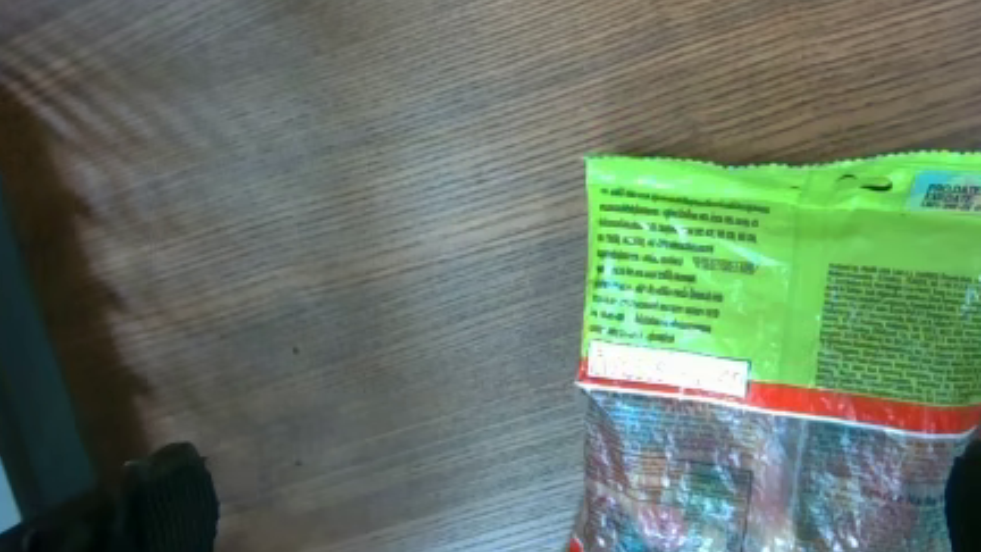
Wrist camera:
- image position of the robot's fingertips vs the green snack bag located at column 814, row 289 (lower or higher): lower
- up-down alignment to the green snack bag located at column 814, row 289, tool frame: 0.043 meters down
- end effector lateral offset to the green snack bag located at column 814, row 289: 0.068 meters to the right
